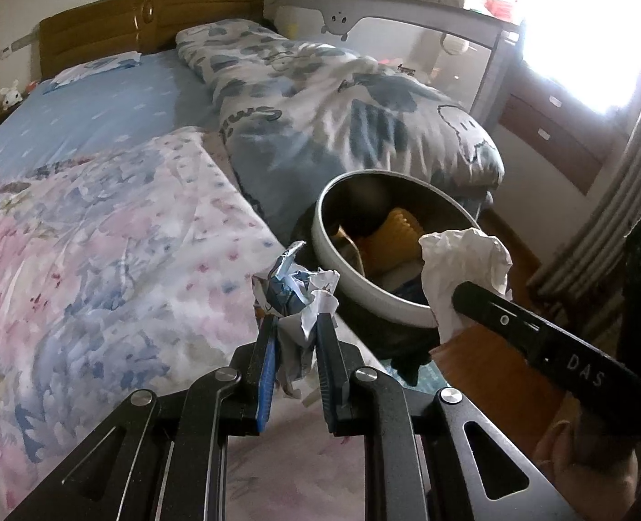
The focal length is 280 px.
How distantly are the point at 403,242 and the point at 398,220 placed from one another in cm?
2.7

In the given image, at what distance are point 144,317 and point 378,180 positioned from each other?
0.297m

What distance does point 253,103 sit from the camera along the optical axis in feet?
1.341

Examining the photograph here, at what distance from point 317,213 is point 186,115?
0.604 metres

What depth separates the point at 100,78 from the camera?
902 mm

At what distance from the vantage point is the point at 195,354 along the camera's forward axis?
0.168 m

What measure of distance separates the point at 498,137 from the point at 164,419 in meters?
1.747

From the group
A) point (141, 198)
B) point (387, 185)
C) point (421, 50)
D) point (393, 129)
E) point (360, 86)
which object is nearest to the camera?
point (141, 198)

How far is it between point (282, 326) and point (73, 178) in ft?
1.264

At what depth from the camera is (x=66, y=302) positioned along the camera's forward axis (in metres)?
0.162

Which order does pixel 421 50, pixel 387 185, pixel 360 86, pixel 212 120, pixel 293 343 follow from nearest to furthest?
pixel 293 343, pixel 387 185, pixel 360 86, pixel 212 120, pixel 421 50

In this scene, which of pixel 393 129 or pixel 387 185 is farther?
pixel 393 129

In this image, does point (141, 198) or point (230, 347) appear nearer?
point (230, 347)

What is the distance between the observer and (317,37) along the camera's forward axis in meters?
1.190

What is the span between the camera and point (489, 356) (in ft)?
3.113

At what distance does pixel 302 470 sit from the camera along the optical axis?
132mm

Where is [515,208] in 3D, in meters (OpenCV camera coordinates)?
(1.120, -0.279, 1.302)

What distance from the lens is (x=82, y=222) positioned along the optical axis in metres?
0.221

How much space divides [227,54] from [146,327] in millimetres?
1163

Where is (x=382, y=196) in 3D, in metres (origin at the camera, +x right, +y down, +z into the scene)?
(0.080, -0.081, 0.349)

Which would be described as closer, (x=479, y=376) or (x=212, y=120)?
(x=212, y=120)

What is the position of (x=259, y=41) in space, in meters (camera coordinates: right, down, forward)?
(-0.291, -1.148, 1.117)

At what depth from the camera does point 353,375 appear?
0.080 m
